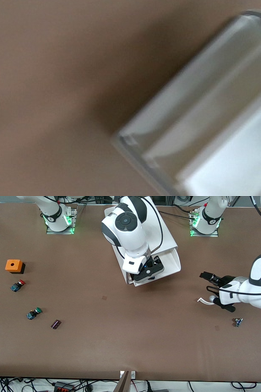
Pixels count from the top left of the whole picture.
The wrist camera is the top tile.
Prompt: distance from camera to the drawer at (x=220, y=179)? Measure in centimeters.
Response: About 37.6 cm

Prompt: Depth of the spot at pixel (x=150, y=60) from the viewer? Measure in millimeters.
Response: About 482 mm

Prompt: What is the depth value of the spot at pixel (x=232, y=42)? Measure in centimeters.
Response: About 51.8 cm

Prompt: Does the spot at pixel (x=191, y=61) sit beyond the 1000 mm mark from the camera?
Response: No

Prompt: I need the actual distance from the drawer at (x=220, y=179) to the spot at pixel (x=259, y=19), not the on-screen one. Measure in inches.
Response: About 9.9 in

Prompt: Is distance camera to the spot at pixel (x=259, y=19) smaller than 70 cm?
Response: Yes

